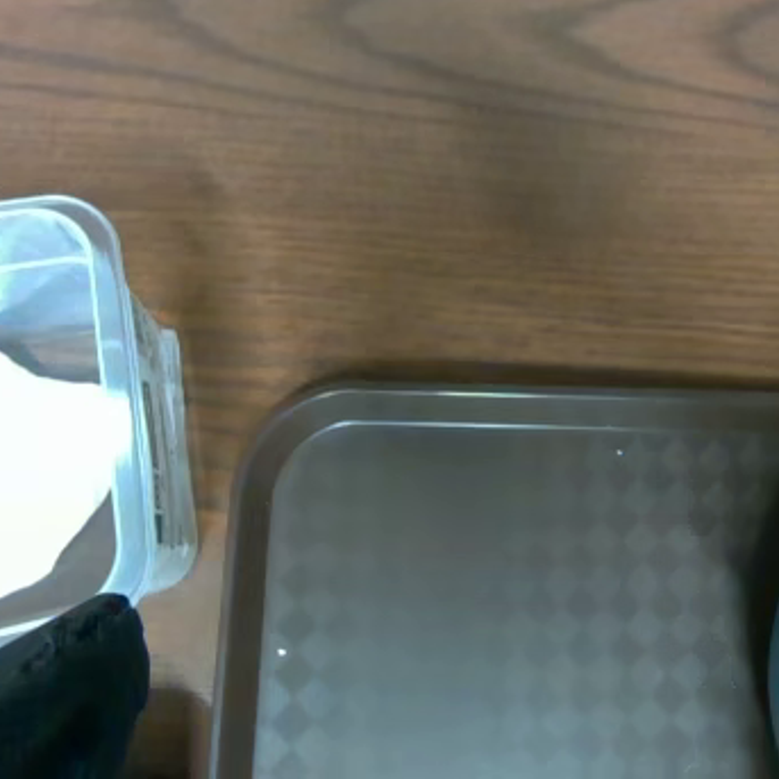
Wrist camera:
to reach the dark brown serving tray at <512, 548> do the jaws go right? yes
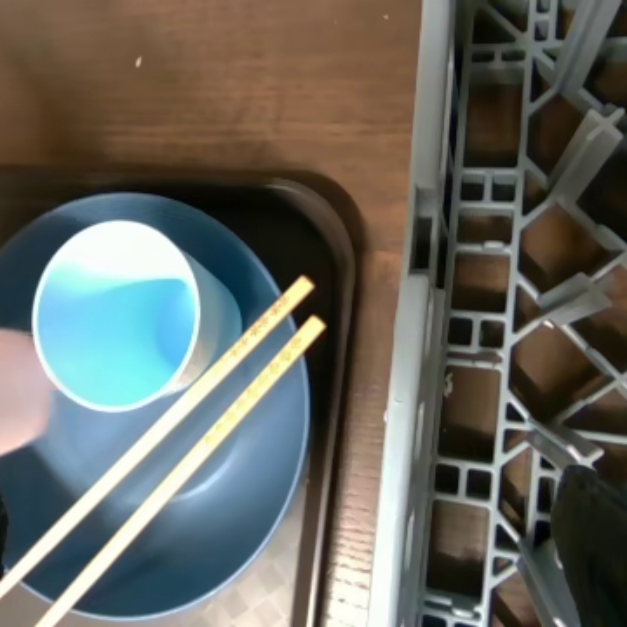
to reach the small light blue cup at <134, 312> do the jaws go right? no
